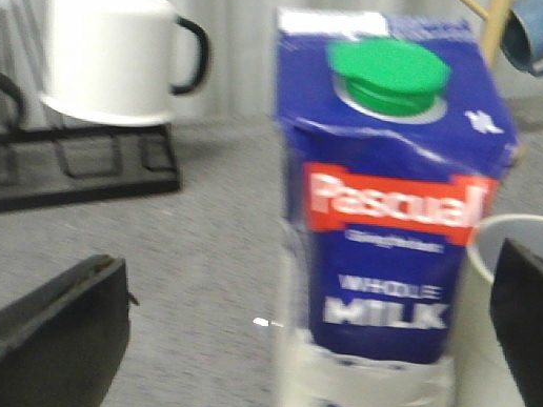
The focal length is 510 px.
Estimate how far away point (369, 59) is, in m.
0.16
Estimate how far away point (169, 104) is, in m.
0.41
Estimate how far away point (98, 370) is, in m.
0.09
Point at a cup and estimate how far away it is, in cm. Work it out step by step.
Position in the image: (112, 33)
Opposite edges: (46, 47), (207, 60)
Size in the image = √((207 − 46)² + (60 − 47)²) = 162 px
Physical size ≈ 12.2 cm
Distance = focal length × physical size ÷ size in the image = 510 × 12.2 ÷ 162 = 38.4 cm
